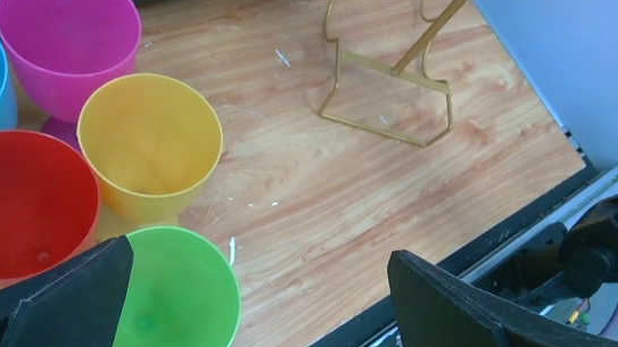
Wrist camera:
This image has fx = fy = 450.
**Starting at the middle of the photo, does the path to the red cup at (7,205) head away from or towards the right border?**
Away from.

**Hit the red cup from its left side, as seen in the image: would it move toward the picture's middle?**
Yes.

